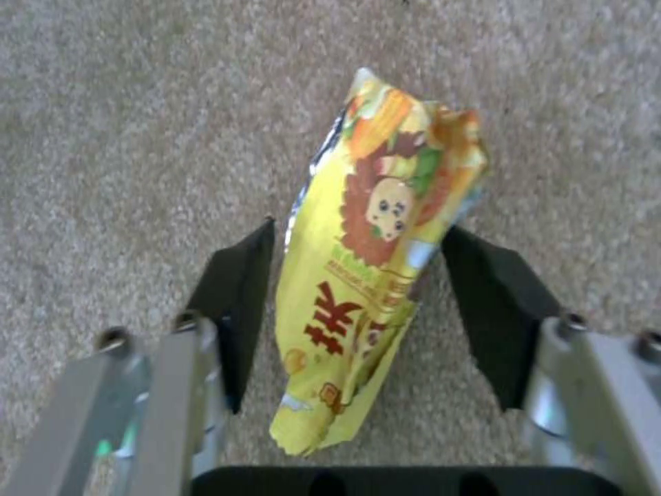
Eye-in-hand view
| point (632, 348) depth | 7.0 centimeters |
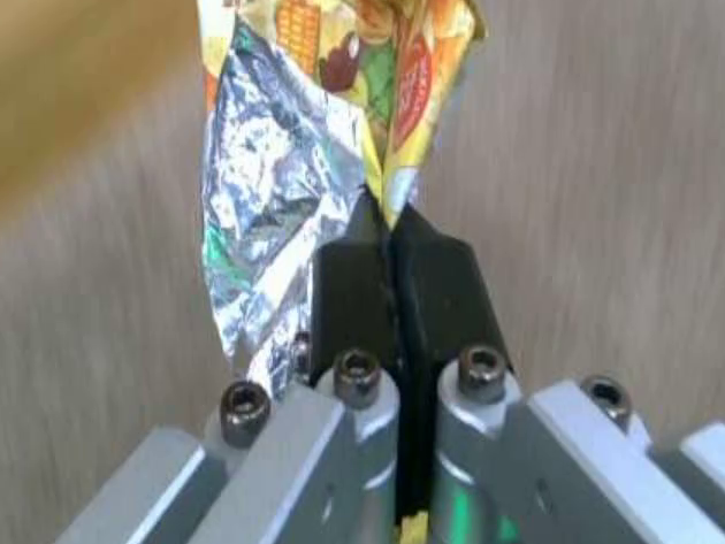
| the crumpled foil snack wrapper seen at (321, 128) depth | 14.7 centimeters |
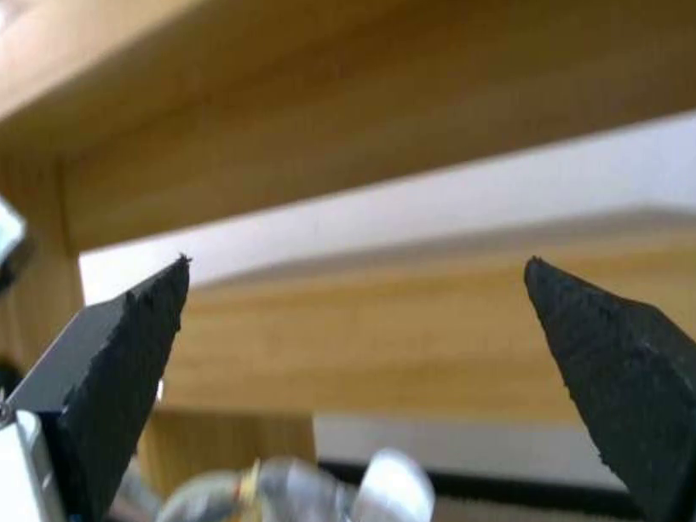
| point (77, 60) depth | 41.3 centimeters |
